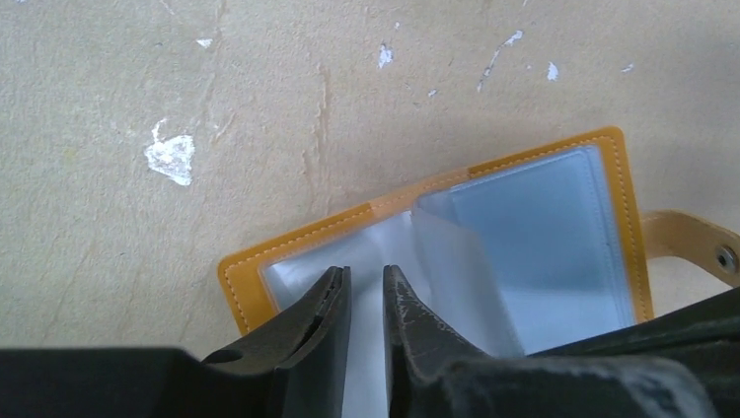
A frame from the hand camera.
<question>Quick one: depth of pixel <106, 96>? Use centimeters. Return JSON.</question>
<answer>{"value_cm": 14.5}</answer>
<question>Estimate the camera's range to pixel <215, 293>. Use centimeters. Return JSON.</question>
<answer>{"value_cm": 15.8}</answer>
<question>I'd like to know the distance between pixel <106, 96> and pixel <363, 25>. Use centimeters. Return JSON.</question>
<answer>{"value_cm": 9.2}</answer>
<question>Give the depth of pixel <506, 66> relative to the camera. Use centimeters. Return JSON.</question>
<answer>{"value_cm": 16.8}</answer>
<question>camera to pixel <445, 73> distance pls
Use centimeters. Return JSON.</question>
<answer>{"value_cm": 16.4}</answer>
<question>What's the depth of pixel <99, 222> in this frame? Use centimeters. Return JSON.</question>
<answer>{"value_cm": 14.9}</answer>
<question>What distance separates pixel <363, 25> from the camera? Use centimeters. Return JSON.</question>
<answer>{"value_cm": 15.6}</answer>
